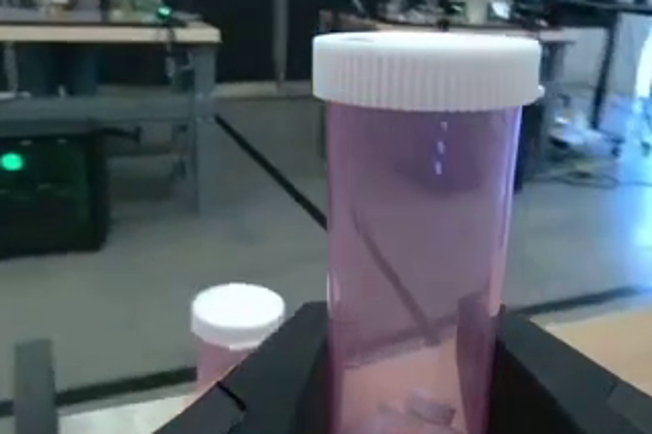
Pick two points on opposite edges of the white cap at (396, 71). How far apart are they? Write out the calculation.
True span ≈ 2.5 cm
Edges: (313, 71), (537, 71)
Apparent span = 537 - 313 = 224 px
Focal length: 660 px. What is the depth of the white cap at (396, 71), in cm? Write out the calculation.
Depth = focal length * true span / apparent span = 660 * 2.5 / 224 = 7.4 cm
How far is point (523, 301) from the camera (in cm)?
244.6
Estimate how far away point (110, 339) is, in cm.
203.2
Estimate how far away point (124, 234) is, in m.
2.754
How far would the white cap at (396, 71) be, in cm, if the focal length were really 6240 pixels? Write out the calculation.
Depth = focal length * true span / apparent span = 6240 * 2.5 / 224 = 69.6 cm
